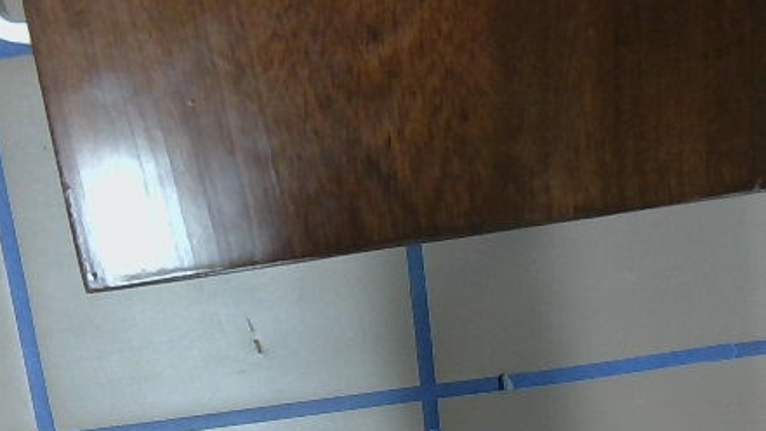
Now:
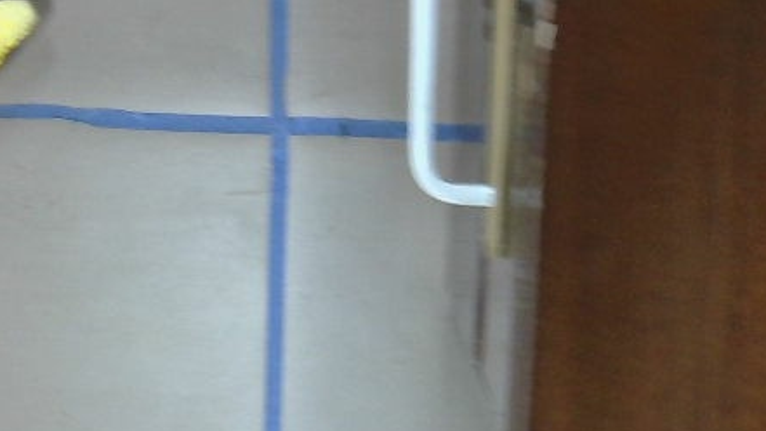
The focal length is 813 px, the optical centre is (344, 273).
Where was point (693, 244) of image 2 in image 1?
[181, 2]
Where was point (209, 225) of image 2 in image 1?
out of view
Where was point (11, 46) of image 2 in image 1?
out of view
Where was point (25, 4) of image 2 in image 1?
out of view
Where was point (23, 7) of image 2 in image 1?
out of view
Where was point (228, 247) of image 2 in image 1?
out of view
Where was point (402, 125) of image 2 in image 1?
hidden
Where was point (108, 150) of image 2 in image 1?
out of view
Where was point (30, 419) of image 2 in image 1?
out of view
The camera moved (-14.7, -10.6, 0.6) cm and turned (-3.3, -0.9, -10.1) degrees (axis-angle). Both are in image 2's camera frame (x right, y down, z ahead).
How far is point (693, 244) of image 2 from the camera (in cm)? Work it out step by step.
Match in image 1: (181, 2)
Lens distortion: small
Corrected for the turn = (181, 2) rotated by (3.3, 0.9, 10.1) degrees = (246, -74)
Disparity in x = 246 - 693 = -447 px
Pixels from centre = 246 - 344 = -98 px
Depth = (focal length * move right - pixels from centre * move ahead) / disparity = (813 * (-14.7) - (-98) * 0.6) / (-447) = (-11951.1 - (-58.8)) / (-447) = -11892.3 / (-447) = 26.6 cm
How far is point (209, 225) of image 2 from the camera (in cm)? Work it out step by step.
Match in image 1: out of view, so can't triangulate
Depth ~ 47.7 cm
